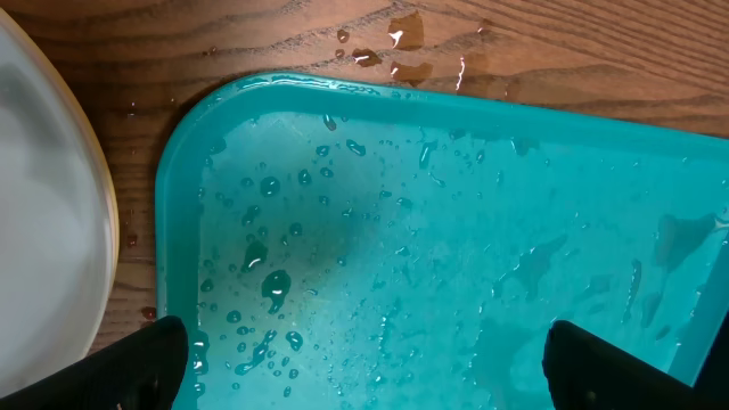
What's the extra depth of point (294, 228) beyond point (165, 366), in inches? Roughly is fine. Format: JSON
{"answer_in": 3}
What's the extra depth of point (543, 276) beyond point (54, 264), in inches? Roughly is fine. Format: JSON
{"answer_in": 4}
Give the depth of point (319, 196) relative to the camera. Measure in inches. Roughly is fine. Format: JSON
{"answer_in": 7}
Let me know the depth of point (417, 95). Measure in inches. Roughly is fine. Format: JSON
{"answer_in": 6}
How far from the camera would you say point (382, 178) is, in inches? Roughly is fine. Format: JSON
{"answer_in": 7}
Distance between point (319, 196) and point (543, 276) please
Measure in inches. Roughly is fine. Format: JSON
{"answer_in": 6}
